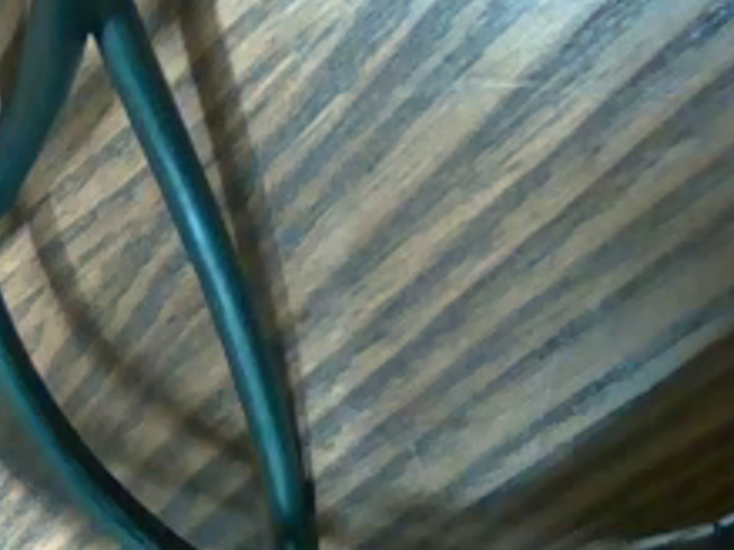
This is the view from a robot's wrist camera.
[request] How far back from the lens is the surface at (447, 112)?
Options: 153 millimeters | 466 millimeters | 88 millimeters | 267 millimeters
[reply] 88 millimeters
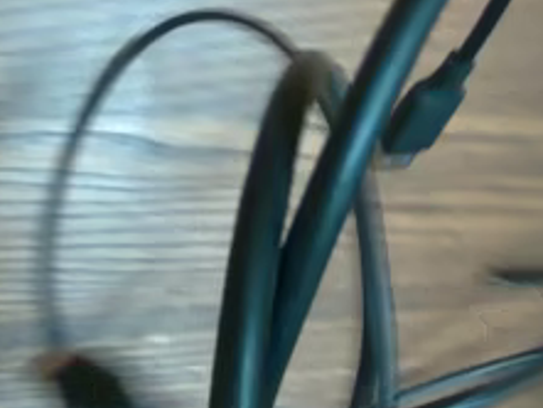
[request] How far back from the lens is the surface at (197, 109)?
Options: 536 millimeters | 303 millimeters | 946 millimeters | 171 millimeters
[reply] 303 millimeters
